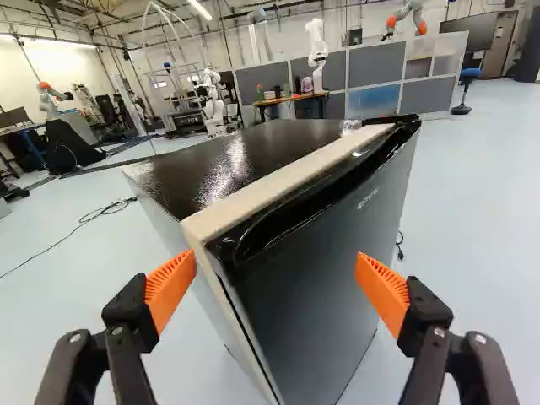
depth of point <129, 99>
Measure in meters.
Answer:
Roughly 5.837 m.
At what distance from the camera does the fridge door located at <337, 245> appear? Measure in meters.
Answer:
Roughly 0.286 m.
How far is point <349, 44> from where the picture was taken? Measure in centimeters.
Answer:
Roughly 303.2 cm.
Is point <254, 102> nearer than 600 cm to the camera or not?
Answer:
Yes.
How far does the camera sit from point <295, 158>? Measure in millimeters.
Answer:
Roughly 324 mm.
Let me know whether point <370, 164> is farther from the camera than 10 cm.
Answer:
Yes.
